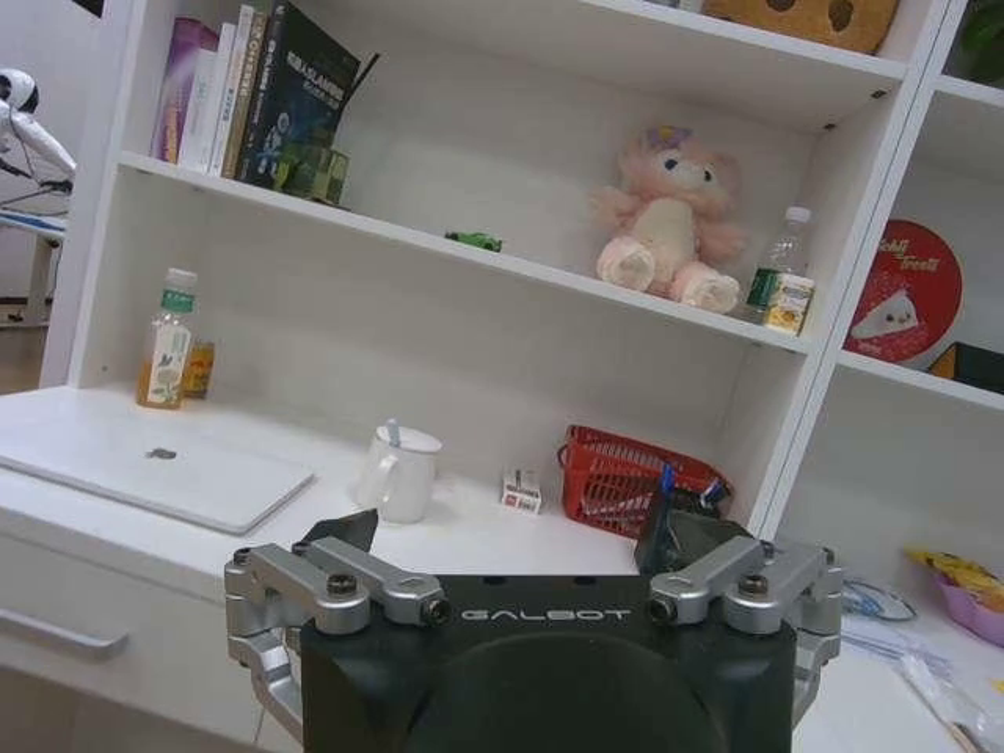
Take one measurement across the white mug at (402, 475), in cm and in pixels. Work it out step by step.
Real span ~ 8.9 cm
Opposite edges: (364, 461), (433, 487)
Span in pixels = sqrt((433 - 364)**2 + (487 - 461)**2) = 74 px
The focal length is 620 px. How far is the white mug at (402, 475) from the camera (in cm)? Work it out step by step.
Depth = focal length * real span / span in pixels = 620 * 8.9 / 74 = 74.6 cm
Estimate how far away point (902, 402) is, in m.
1.01
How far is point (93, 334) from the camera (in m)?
0.88
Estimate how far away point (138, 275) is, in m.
0.94
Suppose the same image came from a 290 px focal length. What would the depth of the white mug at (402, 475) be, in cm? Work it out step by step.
Depth = focal length * real span / span in pixels = 290 * 8.9 / 74 = 34.9 cm
